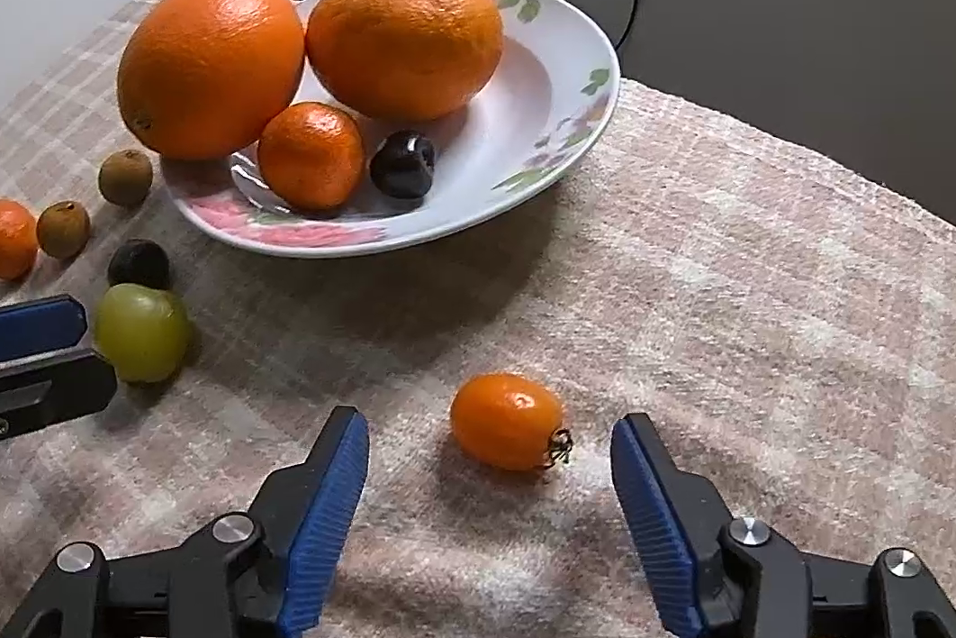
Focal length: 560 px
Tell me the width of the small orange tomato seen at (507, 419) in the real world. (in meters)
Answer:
About 0.032 m
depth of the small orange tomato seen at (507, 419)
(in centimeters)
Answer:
About 12.9 cm
